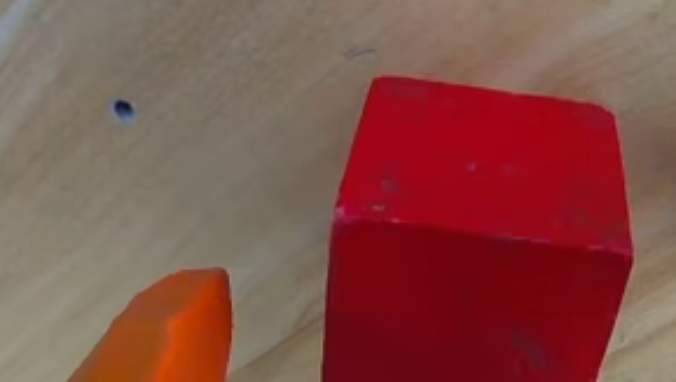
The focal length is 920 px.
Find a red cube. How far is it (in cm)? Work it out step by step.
Position in the image: (480, 254)
Edges: (332, 244), (624, 284)
Size in the image = sqrt((624 - 332)^2 + (284 - 244)^2) = 295 px
True size ≈ 3.9 cm
Distance from the camera = focal length * true size / size in the image = 920 * 3.9 / 295 = 12.2 cm
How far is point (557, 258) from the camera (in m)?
0.120
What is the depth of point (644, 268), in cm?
17.1
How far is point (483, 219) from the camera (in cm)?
12.1
